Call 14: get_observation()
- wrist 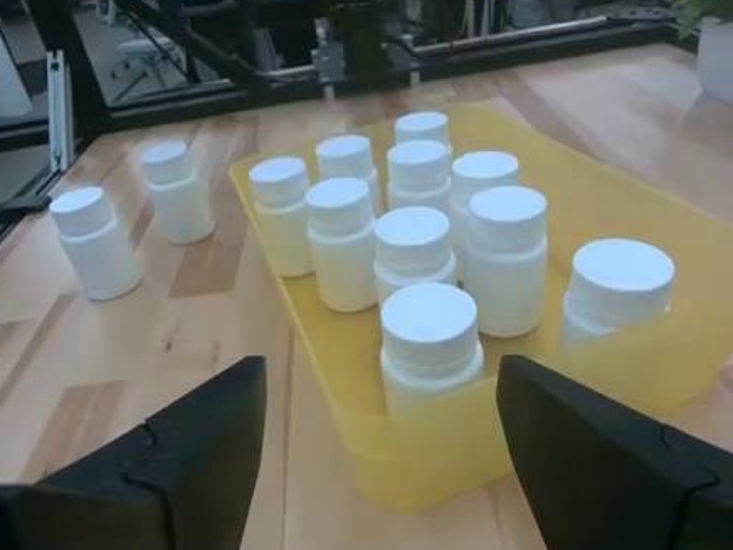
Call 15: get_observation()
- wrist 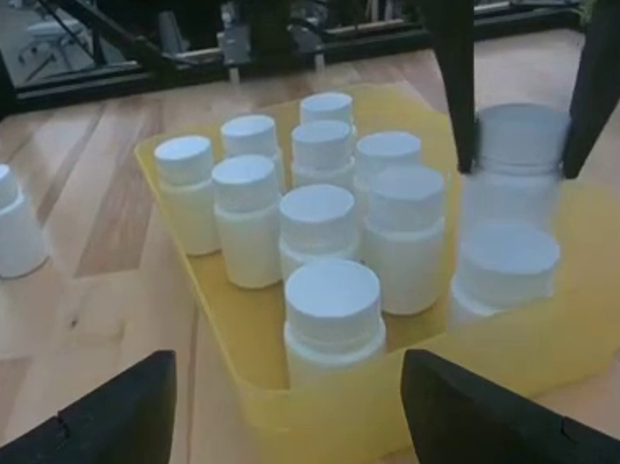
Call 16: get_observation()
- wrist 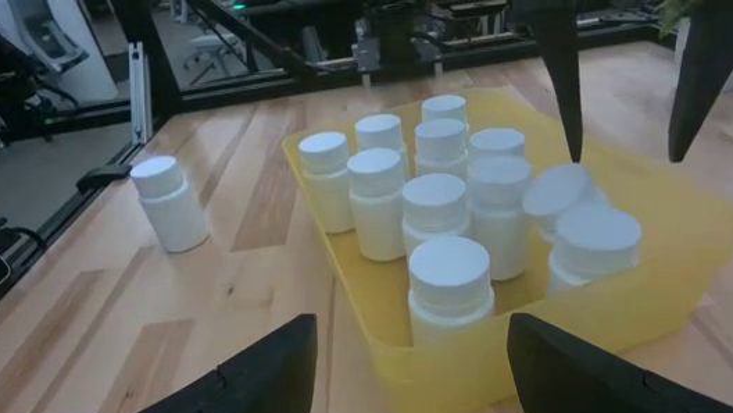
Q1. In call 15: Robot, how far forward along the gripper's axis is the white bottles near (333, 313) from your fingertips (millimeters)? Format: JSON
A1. {"answer_mm": 77}

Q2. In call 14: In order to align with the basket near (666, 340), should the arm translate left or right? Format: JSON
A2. {"answer": "right"}

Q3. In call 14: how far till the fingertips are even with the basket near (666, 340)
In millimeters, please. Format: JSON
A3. {"answer_mm": 83}

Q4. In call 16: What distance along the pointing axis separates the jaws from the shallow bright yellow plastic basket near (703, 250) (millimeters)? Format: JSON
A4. {"answer_mm": 86}

